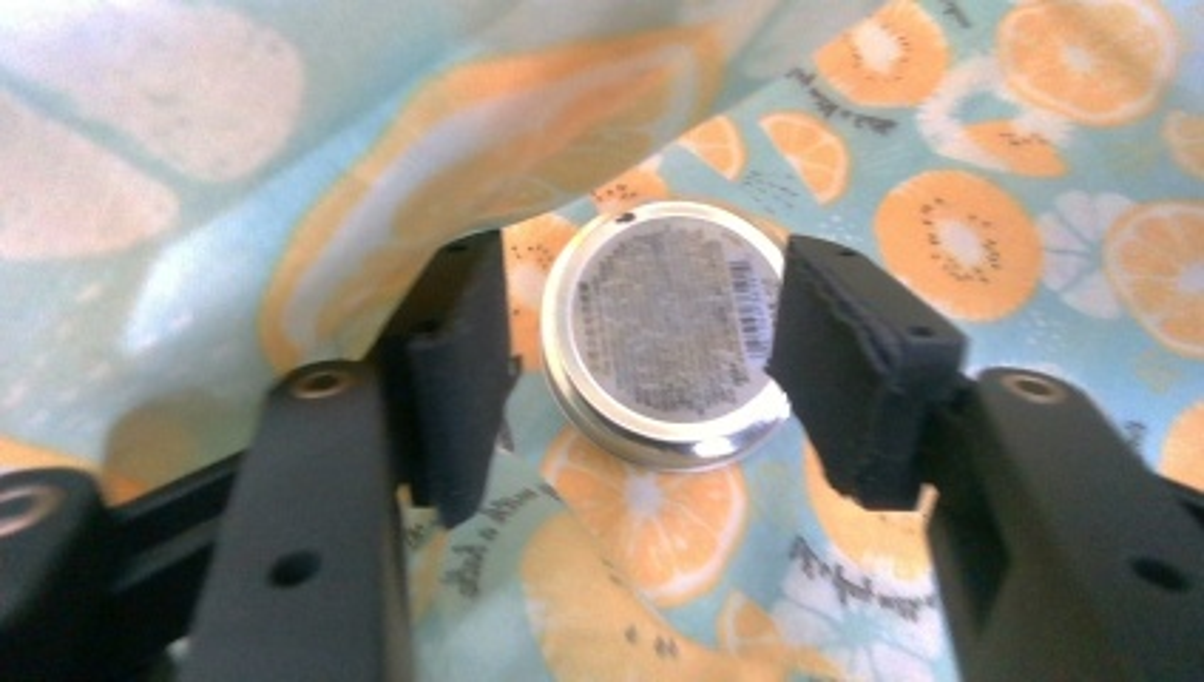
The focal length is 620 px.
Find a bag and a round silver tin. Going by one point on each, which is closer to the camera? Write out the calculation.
Bag: at (966, 242), depth ≈ 18.0 cm
Round silver tin: at (663, 328), depth ≈ 14.9 cm
Compare the depths: 14.9 < 18.0
Answer: round silver tin
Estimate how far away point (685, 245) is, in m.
0.156
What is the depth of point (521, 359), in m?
0.170
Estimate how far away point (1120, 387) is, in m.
0.166
